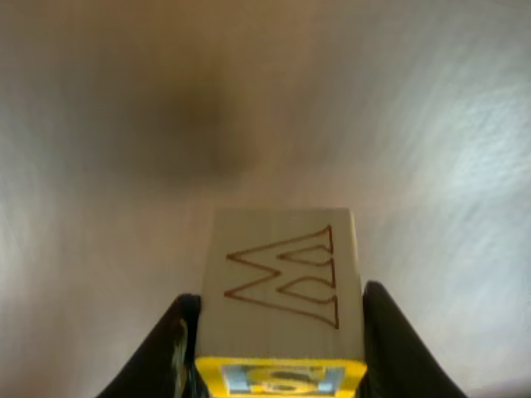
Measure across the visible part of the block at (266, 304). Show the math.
Real size ≈ 2.8 cm
Edge pixels: (202, 304), (360, 304)
Size in pixels = 360 - 202 = 158 px
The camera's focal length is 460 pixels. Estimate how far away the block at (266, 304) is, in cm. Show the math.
Distance from the camera = focal length · real size / size in pixels = 460 · 2.8 / 158 = 8.2 cm
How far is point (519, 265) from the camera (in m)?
0.165
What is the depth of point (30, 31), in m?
0.102
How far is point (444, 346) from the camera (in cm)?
18.7
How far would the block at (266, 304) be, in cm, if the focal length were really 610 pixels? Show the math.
Distance from the camera = focal length · real size / size in pixels = 610 · 2.8 / 158 = 10.8 cm
